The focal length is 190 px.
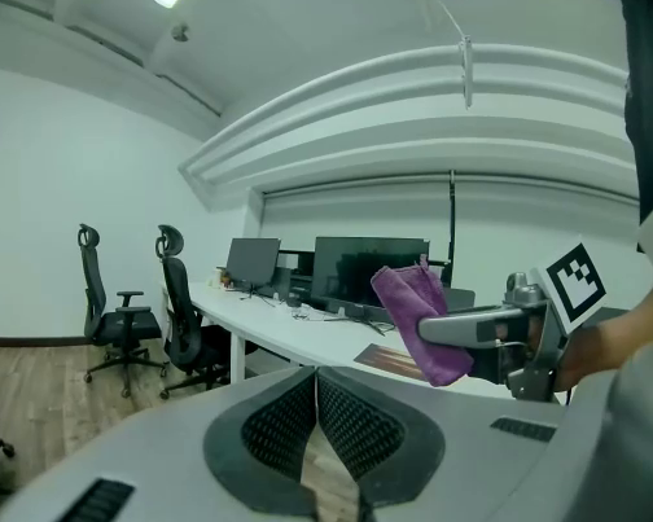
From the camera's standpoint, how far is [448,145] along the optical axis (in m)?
1.019

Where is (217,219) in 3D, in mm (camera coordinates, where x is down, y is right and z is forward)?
(-501, -1273, 2071)

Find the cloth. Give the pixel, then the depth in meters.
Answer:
(416, 294), 0.203 meters

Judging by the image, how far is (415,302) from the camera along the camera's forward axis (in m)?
0.197

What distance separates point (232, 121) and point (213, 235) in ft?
4.930

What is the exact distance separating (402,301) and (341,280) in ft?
2.744

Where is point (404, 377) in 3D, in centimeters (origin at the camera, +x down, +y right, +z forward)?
(31.7, 22.0, 47.0)

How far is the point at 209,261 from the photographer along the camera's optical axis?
6.736 feet

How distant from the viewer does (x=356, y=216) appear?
4.869 ft

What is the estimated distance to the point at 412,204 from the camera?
1.300 meters

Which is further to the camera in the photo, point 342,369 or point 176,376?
point 176,376

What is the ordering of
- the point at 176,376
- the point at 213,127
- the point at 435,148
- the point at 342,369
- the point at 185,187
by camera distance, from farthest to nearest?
the point at 213,127 > the point at 185,187 > the point at 176,376 > the point at 435,148 > the point at 342,369

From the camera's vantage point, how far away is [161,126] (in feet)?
5.020

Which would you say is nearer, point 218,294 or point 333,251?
point 333,251

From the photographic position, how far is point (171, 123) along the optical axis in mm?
1627

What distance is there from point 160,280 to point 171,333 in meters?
1.147

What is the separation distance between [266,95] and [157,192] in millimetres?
1621

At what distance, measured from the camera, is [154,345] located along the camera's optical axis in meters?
1.488
